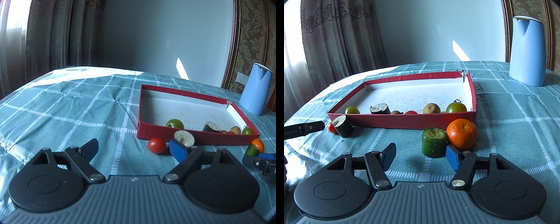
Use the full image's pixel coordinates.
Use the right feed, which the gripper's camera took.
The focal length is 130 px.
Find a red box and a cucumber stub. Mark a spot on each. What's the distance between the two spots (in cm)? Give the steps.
Red box: at (403, 120), depth ≈ 20.1 cm
Cucumber stub: at (433, 143), depth ≈ 15.0 cm
Gap across the image ≈ 4.9 cm
Depth gap = 20.1 - 15.0 = 5.1 cm
Total distance = √(gap across the image² + depth gap²) = √(4.9² + 5.1²) = 7.1 cm
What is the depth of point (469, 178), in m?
0.060
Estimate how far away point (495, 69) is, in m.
0.418
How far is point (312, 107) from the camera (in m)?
0.393
